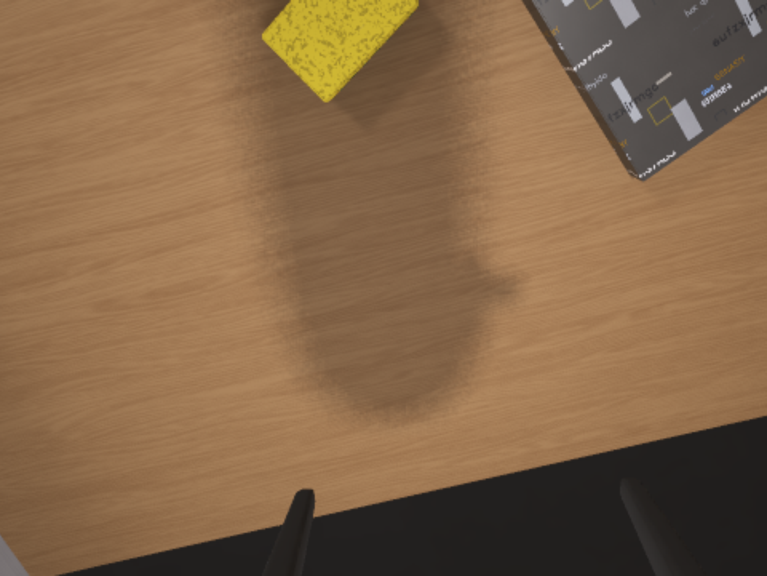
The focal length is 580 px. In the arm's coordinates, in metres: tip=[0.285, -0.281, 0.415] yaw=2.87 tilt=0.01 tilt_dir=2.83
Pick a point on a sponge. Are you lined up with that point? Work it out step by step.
Sponge: pixel (334, 37)
Where the gripper would land: (422, 180)
Error right in the picture ≈ -0.053 m
Error up in the picture ≈ 0.097 m
Picture right, in the arm's axes = (cos(yaw), sin(yaw)) = (cos(2.87), sin(2.87)) = (-0.963, 0.268)
Picture up, in the arm's axes = (-sin(yaw), cos(yaw)) = (-0.268, -0.963)
Move = error right * picture right + error up * picture up = -0.053 * (-0.963, 0.268) + 0.097 * (-0.268, -0.963) = (0.025, -0.108) m
New position = tip + move = (0.285, -0.281) + (0.025, -0.108) = (0.310, -0.389) m
Distance to move = sqrt(0.025^2 + (-0.108)^2) = 0.111 m
Lined up (within 0.02 m)? 0.111 >= 0.02, so no
